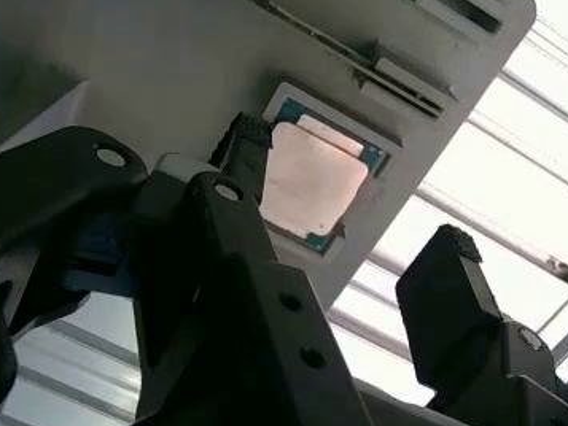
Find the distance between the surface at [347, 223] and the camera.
About 28.2 cm.
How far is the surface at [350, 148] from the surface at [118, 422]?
About 21.1 cm.
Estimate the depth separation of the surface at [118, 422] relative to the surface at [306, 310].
About 26.5 cm.
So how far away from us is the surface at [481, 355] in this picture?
About 12.2 cm.
